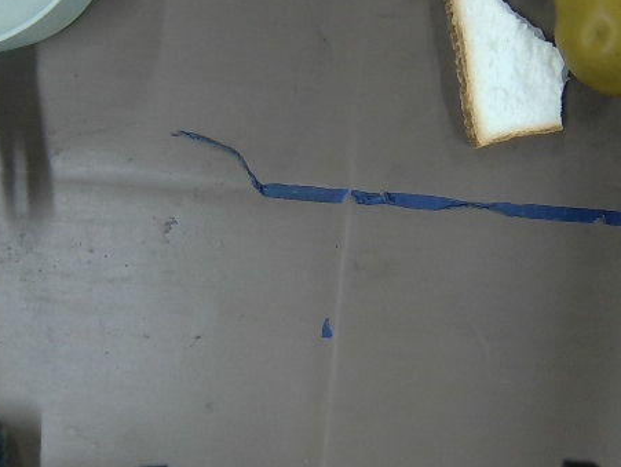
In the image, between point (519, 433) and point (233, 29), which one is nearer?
point (233, 29)

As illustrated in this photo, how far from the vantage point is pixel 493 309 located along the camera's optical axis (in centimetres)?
44.9

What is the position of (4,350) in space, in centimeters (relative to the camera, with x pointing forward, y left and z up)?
(46.4, 22.2, -8.5)

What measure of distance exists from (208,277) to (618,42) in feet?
0.99

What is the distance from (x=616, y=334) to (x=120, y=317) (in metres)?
0.35

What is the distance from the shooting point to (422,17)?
422 mm

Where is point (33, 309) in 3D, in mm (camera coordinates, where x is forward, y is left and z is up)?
(459, 198, -54)

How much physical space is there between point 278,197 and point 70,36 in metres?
0.17

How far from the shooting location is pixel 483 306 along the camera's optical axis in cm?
44.9

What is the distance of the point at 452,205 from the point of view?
0.44 metres

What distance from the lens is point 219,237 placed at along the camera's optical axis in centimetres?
44.7

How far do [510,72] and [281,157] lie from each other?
158mm

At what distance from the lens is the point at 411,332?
453 millimetres

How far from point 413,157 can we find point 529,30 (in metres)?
0.11

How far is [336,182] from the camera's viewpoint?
439mm

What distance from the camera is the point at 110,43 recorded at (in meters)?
0.43

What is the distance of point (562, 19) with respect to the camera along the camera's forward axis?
39.7cm

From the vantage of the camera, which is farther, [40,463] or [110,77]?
[40,463]

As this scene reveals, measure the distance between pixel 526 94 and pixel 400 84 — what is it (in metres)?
0.08

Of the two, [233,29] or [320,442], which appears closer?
[233,29]

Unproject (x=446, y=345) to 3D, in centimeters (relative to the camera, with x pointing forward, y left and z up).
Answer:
(45.4, -9.7, -7.9)
